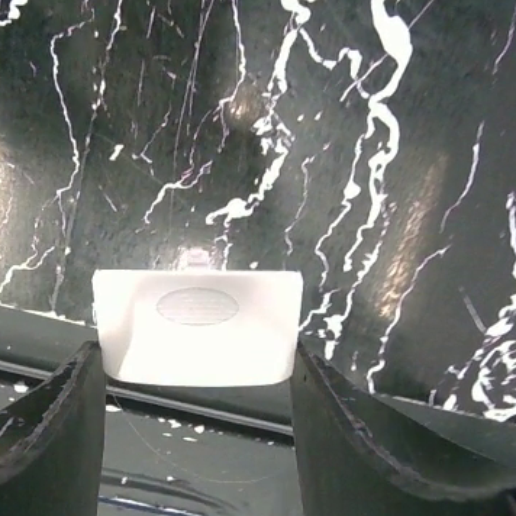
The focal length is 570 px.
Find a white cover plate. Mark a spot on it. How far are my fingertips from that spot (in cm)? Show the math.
Where the fingertips would meet: at (203, 361), depth: about 14.9 cm
White cover plate: at (199, 313), depth: about 13.7 cm
Ahead = object depth - fingertip depth = 13.7 - 14.9 = -1.2 cm
Right of the fingertips: about -0.1 cm
Down from the fingertips: about -1.3 cm
Distance = sqrt(ahead^2 + right^2 + down^2) = sqrt((-1.2)^2 + (-0.1)^2 + (-1.3)^2) = 1.8 cm
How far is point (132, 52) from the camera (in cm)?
25.4
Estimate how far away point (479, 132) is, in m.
0.269
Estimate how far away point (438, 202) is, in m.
0.279
